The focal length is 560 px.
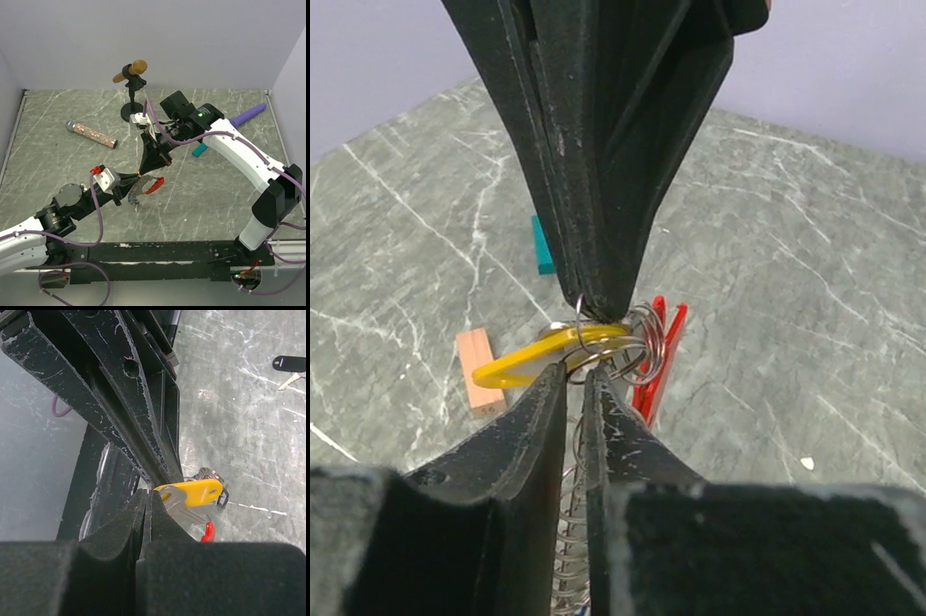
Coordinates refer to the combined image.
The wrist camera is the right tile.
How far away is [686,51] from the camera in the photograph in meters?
0.14

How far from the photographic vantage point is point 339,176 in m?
0.63

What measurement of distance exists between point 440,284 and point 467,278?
0.03m

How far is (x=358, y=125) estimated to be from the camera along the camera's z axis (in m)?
0.69

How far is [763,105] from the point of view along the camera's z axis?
28.92 inches

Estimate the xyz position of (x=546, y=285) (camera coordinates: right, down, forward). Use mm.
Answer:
(-65, -20, 501)

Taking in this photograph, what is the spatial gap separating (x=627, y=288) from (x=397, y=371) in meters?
0.35

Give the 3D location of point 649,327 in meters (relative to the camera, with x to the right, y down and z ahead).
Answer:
(0.008, 0.005, 0.145)

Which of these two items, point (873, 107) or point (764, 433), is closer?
point (764, 433)

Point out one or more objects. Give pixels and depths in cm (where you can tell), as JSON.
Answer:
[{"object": "salmon block", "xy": [470, 362]}, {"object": "yellow key", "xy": [550, 356], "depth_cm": 14.4}]

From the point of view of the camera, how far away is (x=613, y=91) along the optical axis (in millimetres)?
117

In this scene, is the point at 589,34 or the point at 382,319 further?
the point at 382,319

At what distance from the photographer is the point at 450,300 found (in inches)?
19.20

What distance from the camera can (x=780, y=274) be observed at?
0.51 m

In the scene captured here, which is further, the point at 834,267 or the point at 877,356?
the point at 834,267

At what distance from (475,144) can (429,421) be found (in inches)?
15.56

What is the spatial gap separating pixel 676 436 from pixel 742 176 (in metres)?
0.34

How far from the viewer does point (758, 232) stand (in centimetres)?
55.0
